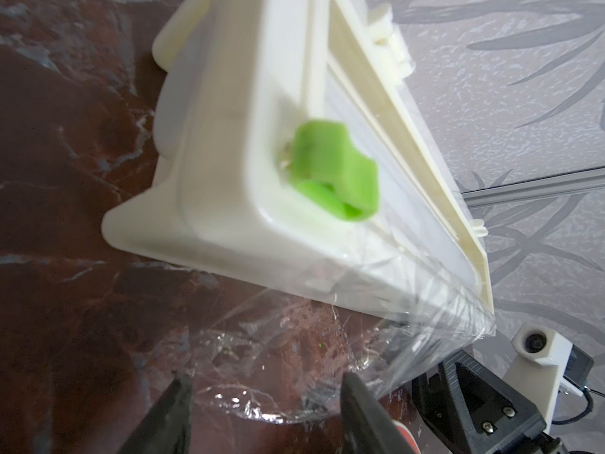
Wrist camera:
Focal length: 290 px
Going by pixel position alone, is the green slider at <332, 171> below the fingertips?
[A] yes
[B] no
[B]
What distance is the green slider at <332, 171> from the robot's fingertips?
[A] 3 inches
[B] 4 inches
[A]
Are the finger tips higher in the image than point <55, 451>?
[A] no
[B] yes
[B]
